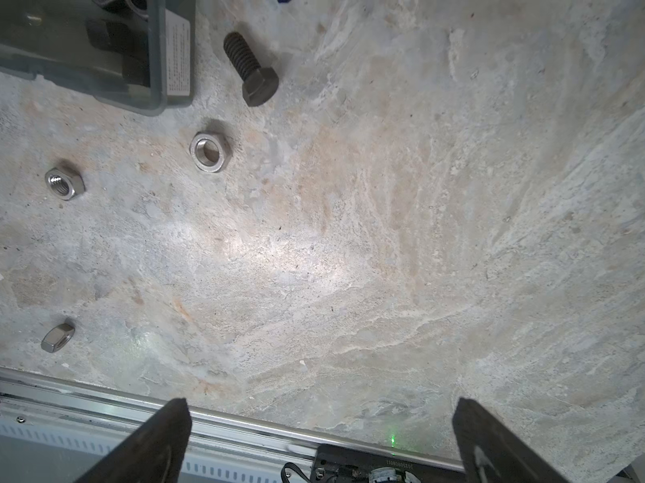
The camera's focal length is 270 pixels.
With only leftward moves allowed in the camera's view, which of the black screw at x=259, y=77 or the silver nut at x=63, y=180 should be moved to close the gap between them?
The black screw
Which is nearer the left edge of the frame, the silver nut at x=63, y=180 or the black screw at x=259, y=77?
The silver nut
